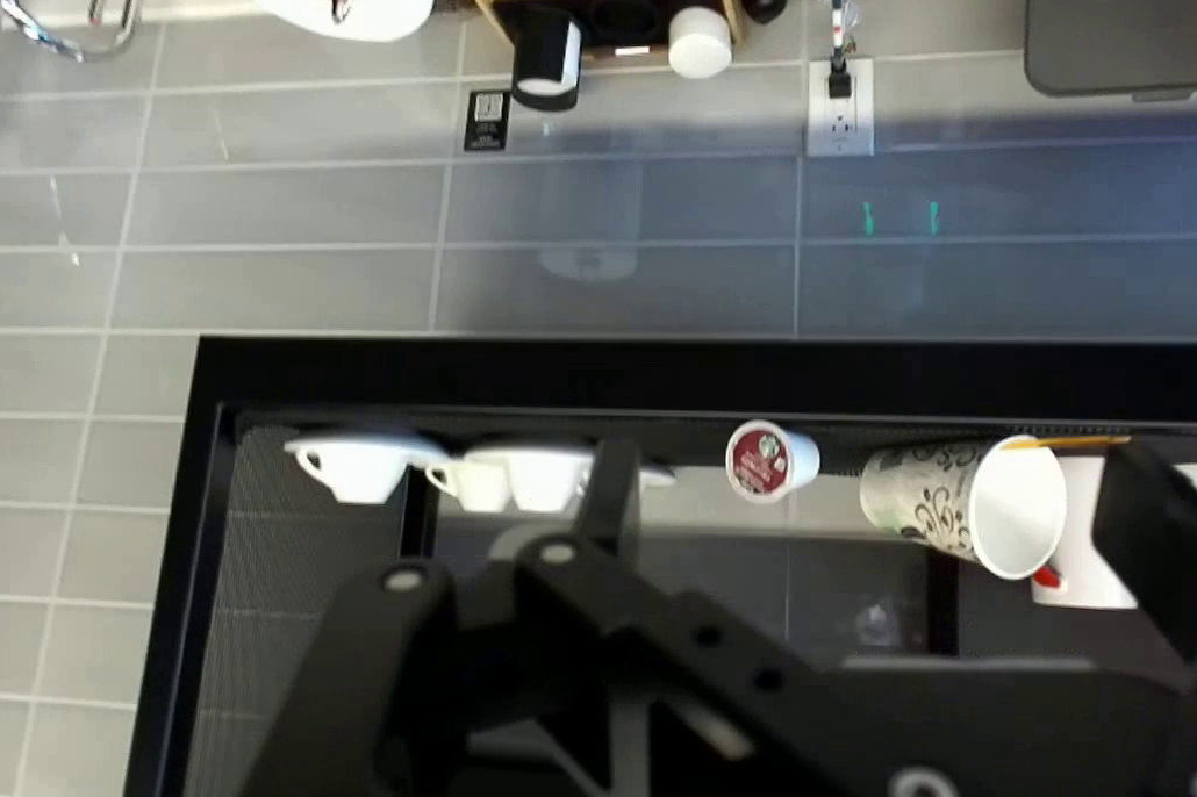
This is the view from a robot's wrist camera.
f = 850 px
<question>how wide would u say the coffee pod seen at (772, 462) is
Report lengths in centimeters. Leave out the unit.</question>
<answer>5.7</answer>
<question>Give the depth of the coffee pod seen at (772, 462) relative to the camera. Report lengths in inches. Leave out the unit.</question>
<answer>20.2</answer>
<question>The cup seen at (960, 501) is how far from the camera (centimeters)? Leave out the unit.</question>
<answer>50.7</answer>
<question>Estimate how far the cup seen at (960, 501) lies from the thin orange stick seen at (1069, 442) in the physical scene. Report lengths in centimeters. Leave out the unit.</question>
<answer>7.6</answer>
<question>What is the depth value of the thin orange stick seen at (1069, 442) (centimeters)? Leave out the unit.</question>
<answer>51.3</answer>
